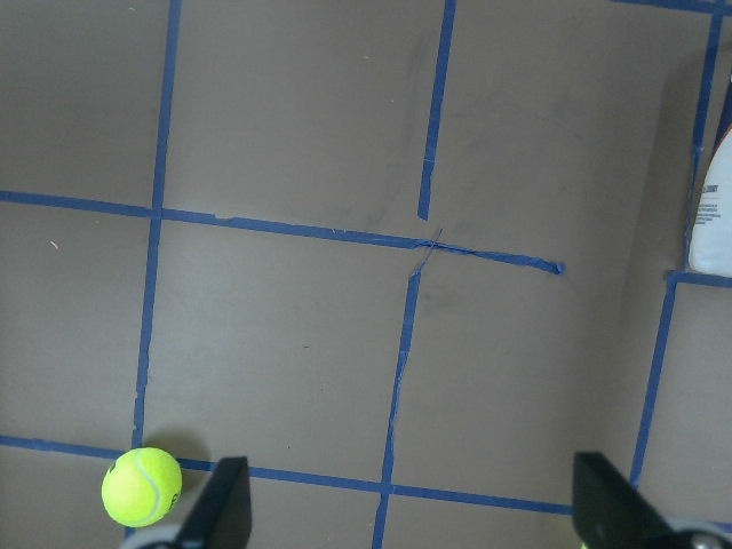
Q1. Where along the depth axis is pixel (463, 427), counting from the camera, in centimetres? Round it. Digits only.
A1. 51

Q2. Tell me if pixel (84, 162) is beyond 90 centimeters from the camera.
A2. No

Q3. Next, the distance between pixel (463, 427) and pixel (84, 162). I need it in centimetres. Round it. Digits only.
A3. 43

Q4. What's the camera depth reading for pixel (339, 374), in centimetres? Round it. Digits only.
A4. 50

Q5. How far from the camera would you say pixel (367, 392) is, in centimetres? Round it. Digits only.
A5. 50

